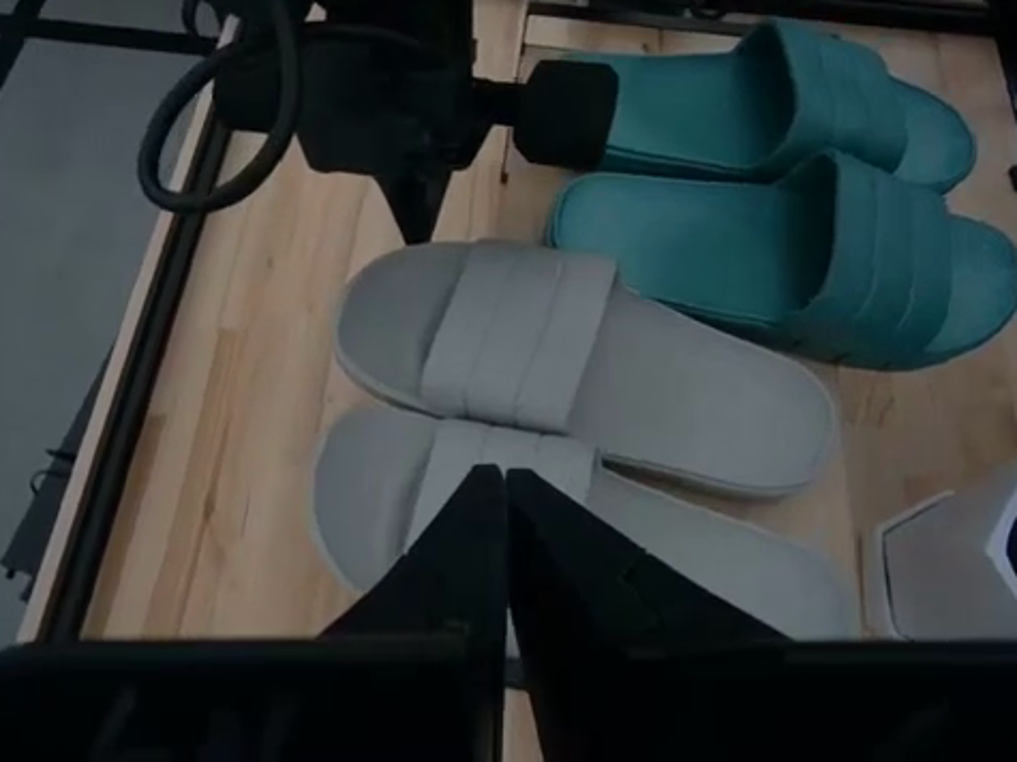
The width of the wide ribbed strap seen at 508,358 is 2.8 inches.
